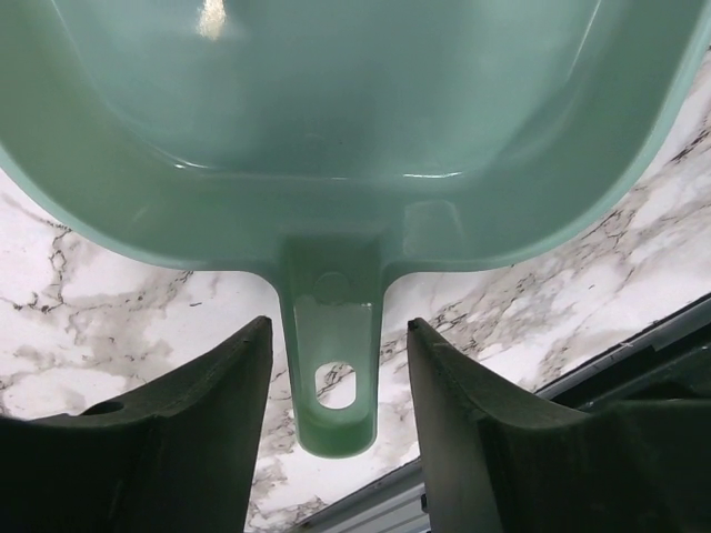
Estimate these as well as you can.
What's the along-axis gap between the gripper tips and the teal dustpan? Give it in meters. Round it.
about 0.02m
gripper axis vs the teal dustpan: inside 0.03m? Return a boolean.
false
